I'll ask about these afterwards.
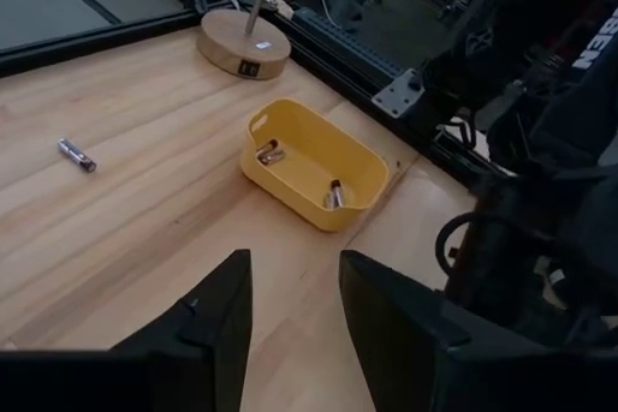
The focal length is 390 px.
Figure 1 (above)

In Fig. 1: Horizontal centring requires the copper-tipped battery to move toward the right.
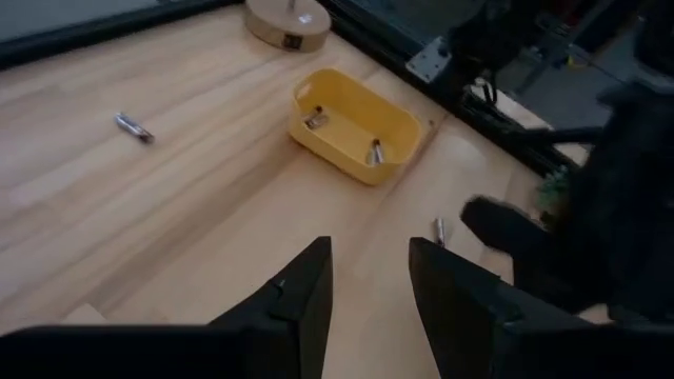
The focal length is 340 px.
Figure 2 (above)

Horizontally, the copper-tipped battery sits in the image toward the left.
